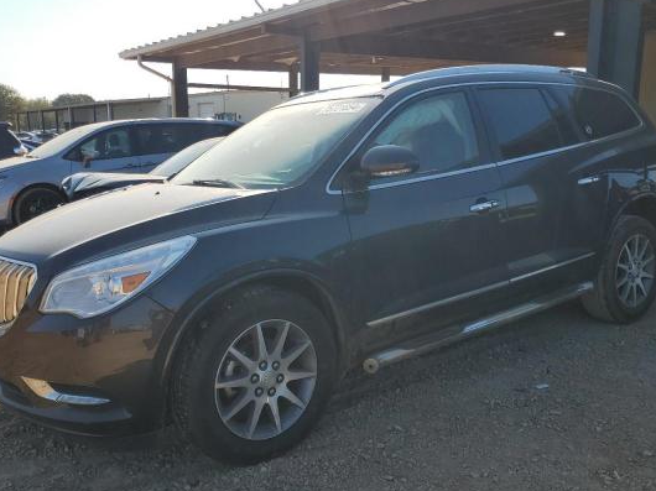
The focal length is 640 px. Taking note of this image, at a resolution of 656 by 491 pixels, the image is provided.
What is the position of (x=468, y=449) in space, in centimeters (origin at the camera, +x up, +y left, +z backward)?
(-103, -71, -321)

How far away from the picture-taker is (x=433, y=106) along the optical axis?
383 cm

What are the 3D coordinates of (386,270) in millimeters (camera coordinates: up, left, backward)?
(-132, -312, -3417)

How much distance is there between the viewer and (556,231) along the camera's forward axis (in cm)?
428

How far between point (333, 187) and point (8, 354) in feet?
5.62

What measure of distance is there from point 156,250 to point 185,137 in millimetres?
7790

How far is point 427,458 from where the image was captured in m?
3.14

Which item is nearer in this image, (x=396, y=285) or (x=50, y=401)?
(x=50, y=401)

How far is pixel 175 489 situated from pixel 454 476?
1.29 metres

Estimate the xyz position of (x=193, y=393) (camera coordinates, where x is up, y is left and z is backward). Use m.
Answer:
(-0.65, 0.59, -2.83)

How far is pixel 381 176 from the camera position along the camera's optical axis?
3.43 meters

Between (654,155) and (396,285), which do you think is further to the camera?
(654,155)

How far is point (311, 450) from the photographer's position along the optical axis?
3224 mm

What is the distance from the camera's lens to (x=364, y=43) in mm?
15301

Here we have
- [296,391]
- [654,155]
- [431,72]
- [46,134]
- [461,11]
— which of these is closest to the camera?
[296,391]

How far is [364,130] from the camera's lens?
3.48 meters

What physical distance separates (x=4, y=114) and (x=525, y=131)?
72.4 meters

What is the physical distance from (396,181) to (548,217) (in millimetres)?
1270

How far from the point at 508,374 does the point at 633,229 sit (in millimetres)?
1655

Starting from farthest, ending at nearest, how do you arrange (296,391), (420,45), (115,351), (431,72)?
(420,45), (431,72), (296,391), (115,351)

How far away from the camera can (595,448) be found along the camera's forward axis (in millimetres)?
3184

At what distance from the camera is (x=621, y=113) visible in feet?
16.4

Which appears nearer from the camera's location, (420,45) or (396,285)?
(396,285)
